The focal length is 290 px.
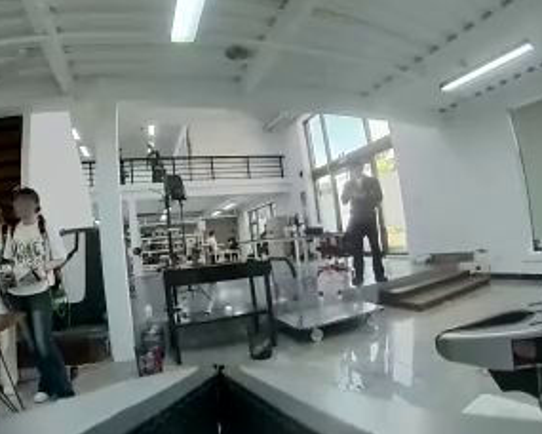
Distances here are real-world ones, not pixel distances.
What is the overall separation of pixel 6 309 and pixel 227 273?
1844mm

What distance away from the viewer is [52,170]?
286.0 cm

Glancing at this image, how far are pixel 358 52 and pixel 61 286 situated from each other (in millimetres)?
3652

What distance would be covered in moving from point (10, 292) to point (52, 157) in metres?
2.15

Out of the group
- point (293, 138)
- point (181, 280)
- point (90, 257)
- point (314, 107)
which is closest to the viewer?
point (181, 280)

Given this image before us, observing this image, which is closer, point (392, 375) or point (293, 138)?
point (392, 375)

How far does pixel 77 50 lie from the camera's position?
2.03 meters

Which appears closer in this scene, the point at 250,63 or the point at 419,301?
the point at 250,63

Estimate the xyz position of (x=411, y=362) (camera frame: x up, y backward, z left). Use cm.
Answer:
(-110.3, -204.0, -111.9)

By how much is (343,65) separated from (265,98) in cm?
98.0

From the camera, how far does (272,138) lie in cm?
546.9

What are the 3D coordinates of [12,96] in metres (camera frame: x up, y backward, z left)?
(1.281, -2.075, 2.560)

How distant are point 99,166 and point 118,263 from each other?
96.8cm

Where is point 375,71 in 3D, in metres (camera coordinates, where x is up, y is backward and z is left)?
(1.766, -3.326, -1.322)

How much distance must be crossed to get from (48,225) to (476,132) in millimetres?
5873

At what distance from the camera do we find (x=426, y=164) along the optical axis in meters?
5.21

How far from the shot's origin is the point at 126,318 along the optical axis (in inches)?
93.35

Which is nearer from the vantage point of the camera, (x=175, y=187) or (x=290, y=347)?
(x=290, y=347)

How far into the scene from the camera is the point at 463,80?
293.7 cm

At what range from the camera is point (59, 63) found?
190.7cm

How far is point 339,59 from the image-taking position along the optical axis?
302.9 centimetres

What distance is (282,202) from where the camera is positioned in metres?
5.51

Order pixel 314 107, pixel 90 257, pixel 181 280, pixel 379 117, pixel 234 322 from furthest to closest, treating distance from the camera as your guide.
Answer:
pixel 379 117, pixel 314 107, pixel 234 322, pixel 90 257, pixel 181 280
